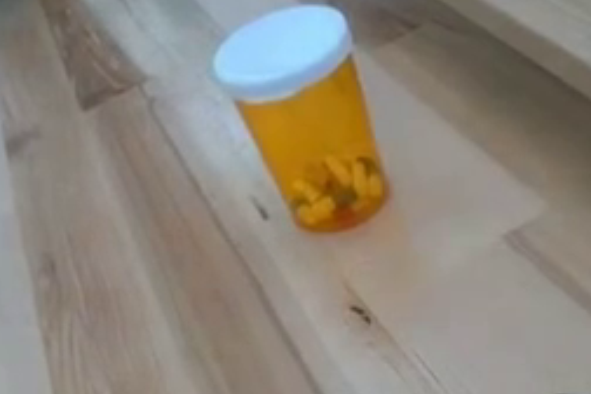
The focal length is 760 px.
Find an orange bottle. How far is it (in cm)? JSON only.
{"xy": [301, 118], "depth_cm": 24.5}
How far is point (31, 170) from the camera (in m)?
0.377
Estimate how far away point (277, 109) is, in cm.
24.2
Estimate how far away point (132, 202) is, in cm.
32.9
